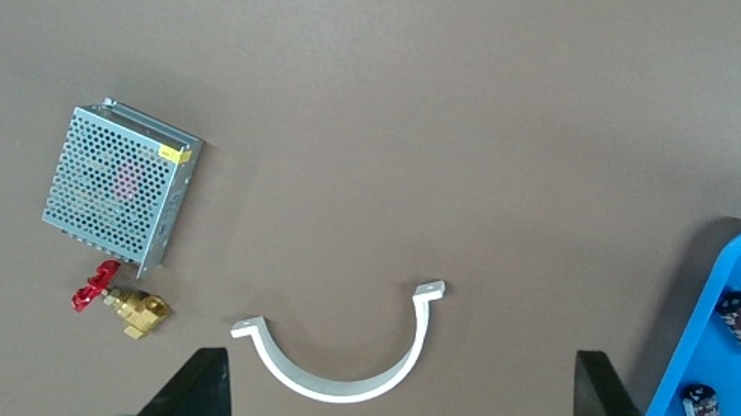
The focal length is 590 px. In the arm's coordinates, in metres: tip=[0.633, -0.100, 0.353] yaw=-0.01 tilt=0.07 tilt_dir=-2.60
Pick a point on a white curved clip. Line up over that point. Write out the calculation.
White curved clip: pixel (324, 389)
Where the gripper would land: (451, 181)
Offset right in the image ≈ -0.121 m
Offset up in the image ≈ -0.193 m
Image right, in the arm's axes = (cos(yaw), sin(yaw)) = (cos(-0.01), sin(-0.01)) = (1.000, -0.010)
Image up, in the arm's axes = (-sin(yaw), cos(yaw)) = (0.010, 1.000)
Move = offset right × image right + offset up × image up = -0.121 × (1.000, -0.010) + (-0.193) × (0.010, 1.000) = (-0.123, -0.192) m
New position = tip + move = (0.633, -0.100) + (-0.123, -0.192) = (0.510, -0.292) m
Distance to move = √((-0.123)² + (-0.192)²) = 0.228 m
Lined up before the move (within 0.02 m)? 0.228 ≥ 0.02, so no
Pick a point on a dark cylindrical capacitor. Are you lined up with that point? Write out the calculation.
Dark cylindrical capacitor: pixel (738, 312)
Where the gripper would land: (451, 181)
Offset right in the image ≈ 0.240 m
Offset up in the image ≈ -0.109 m
Image right, in the arm's axes = (cos(yaw), sin(yaw)) = (cos(-0.01), sin(-0.01)) = (1.000, -0.010)
Image up, in the arm's axes = (-sin(yaw), cos(yaw)) = (0.010, 1.000)
Move = offset right × image right + offset up × image up = 0.240 × (1.000, -0.010) + (-0.109) × (0.010, 1.000) = (0.239, -0.111) m
New position = tip + move = (0.633, -0.100) + (0.239, -0.111) = (0.872, -0.211) m
Distance to move = √(0.239² + (-0.111)²) = 0.264 m
Lined up (within 0.02 m)? 0.264 ≥ 0.02, so no
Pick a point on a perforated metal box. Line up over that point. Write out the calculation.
Perforated metal box: pixel (126, 165)
Where the gripper would land: (451, 181)
Offset right in the image ≈ -0.276 m
Offset up in the image ≈ 0.021 m
Image right, in the arm's axes = (cos(yaw), sin(yaw)) = (cos(-0.01), sin(-0.01)) = (1.000, -0.010)
Image up, in the arm's axes = (-sin(yaw), cos(yaw)) = (0.010, 1.000)
Move = offset right × image right + offset up × image up = -0.276 × (1.000, -0.010) + 0.021 × (0.010, 1.000) = (-0.276, 0.024) m
New position = tip + move = (0.633, -0.100) + (-0.276, 0.024) = (0.357, -0.076) m
Distance to move = √((-0.276)² + 0.024²) = 0.277 m
Lined up before the move (within 0.02 m)? 0.277 ≥ 0.02, so no
